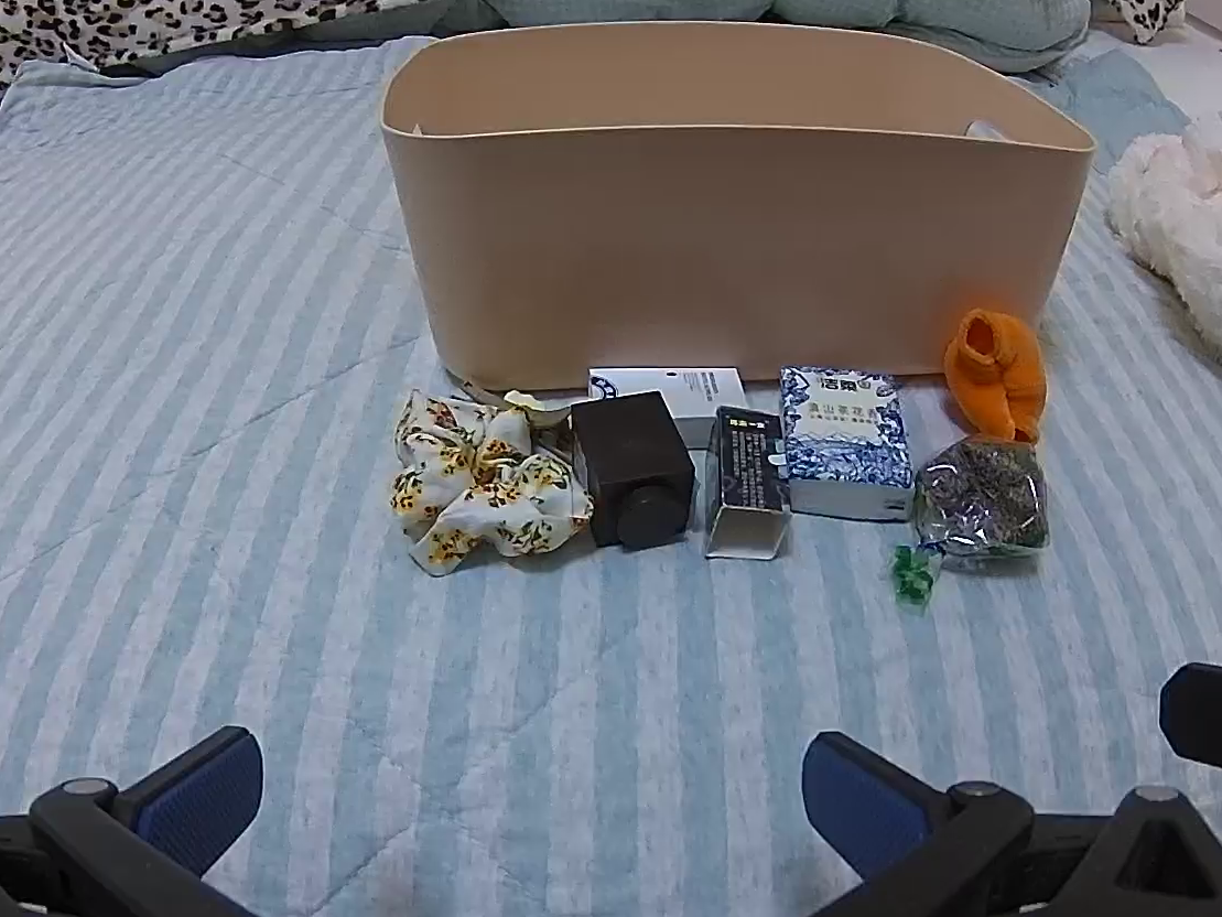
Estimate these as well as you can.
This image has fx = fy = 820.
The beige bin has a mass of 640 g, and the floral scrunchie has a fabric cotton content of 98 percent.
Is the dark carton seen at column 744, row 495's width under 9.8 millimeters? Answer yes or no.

no

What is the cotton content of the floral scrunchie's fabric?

98 percent

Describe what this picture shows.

A large beige bin stands behind a row of small items, including a floral scrunchie, several small boxes, an orange fabric item and a clear-wrapped bundle, with dark gripper jaws in the foreground.

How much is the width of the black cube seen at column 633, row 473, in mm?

35 millimeters

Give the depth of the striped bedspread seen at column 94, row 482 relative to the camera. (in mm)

303 millimeters

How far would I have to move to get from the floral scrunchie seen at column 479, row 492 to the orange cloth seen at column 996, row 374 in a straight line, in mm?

209 millimeters

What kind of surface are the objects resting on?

A striped quilted bedspread

